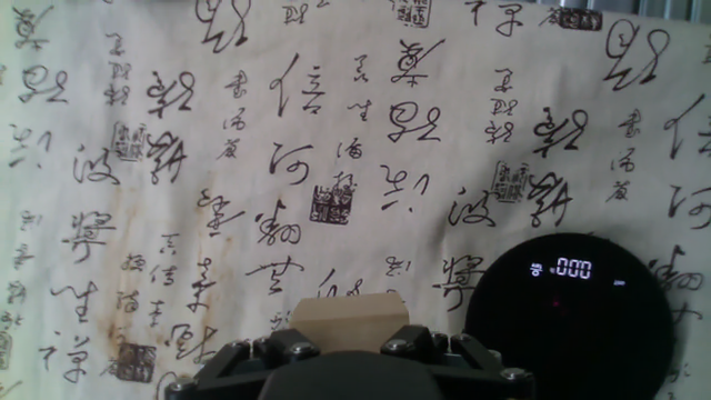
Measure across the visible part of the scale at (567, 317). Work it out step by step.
True size ≈ 14.3 cm
Edges: (467, 316), (671, 316)
Size in pixels = 671 − 467 = 204 px
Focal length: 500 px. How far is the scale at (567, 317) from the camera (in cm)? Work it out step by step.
Distance from the camera = focal length × true size ÷ size in pixels = 500 × 14.3 ÷ 204 = 35.0 cm
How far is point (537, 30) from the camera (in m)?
0.37
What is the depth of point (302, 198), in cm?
39.7
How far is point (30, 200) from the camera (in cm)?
41.4
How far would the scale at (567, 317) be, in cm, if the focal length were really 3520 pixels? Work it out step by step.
Distance from the camera = focal length × true size ÷ size in pixels = 3520 × 14.3 ÷ 204 = 246.7 cm
